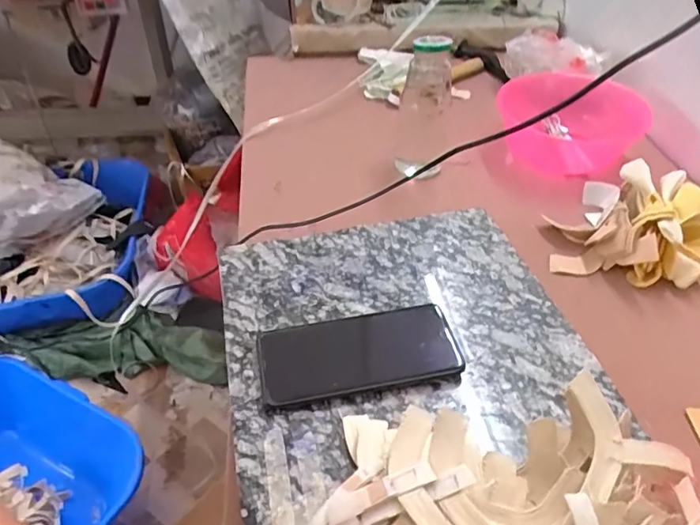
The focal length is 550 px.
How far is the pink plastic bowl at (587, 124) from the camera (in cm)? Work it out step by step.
Edge pixels: (502, 121), (652, 121)
Real span ≈ 20.3 cm
Apparent span = 652 − 502 = 150 px
Depth = focal length × real span ÷ apparent span = 550 × 20.3 ÷ 150 = 74.4 cm
